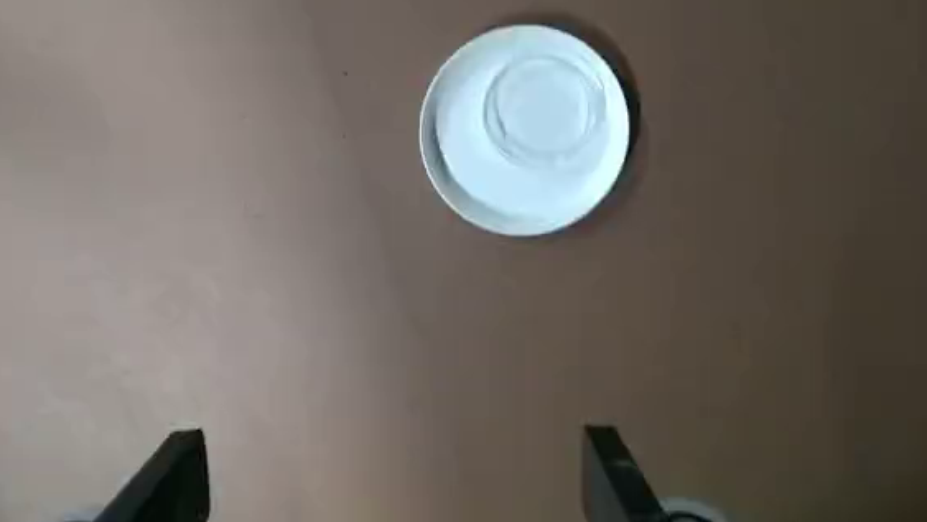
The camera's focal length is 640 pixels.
**Question:** In which lateral direction, left or right, does the ringed dish at (526, 129) sit relative to the gripper?
**Answer:** Right.

**Question:** The ringed dish at (526, 129) relative to the end effector axis, up/down, as seen from the wrist camera?
**Answer:** 7.8 cm up.

**Question:** Tool tip moves 20 cm along its heading. Still short of the ringed dish at (526, 129) afterwards? Reply YES or NO.
**Answer:** YES.

